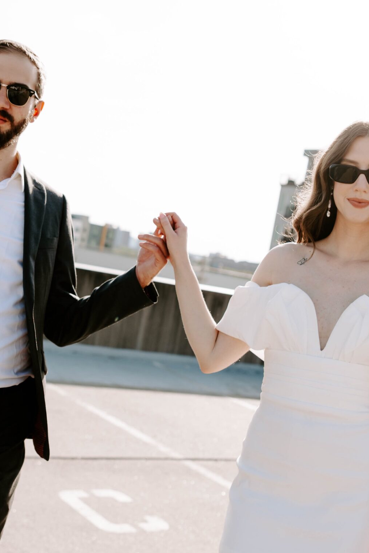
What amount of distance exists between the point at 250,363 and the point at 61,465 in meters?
8.45

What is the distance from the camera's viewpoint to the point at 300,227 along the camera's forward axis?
2.86 metres

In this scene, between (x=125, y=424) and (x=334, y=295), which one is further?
(x=125, y=424)

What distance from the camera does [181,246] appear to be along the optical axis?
291 centimetres

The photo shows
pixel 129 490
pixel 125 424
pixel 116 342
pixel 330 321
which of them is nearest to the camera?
pixel 330 321

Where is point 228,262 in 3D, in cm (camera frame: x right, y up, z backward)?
(101, 32, -1854)

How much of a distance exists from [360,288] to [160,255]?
29.1 inches

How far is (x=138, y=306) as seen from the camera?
290 cm

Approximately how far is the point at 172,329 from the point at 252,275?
1029 cm

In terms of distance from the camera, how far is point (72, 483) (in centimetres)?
567

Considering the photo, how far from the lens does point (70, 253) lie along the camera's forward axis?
2996mm

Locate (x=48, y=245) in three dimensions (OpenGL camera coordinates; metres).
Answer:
(-0.47, 0.11, -2.76)

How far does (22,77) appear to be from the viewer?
2640 mm

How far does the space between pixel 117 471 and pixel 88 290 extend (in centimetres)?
613

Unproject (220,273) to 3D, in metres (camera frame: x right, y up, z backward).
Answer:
(0.85, 0.08, -18.95)

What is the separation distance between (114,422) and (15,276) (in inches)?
210

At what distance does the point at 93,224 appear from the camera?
20860 millimetres

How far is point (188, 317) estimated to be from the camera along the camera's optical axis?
2735 millimetres

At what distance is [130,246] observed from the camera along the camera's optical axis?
19689 mm

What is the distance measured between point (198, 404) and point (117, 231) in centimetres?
1258

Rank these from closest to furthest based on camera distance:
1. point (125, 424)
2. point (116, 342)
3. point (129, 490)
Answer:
point (129, 490) < point (125, 424) < point (116, 342)

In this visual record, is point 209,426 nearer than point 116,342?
Yes
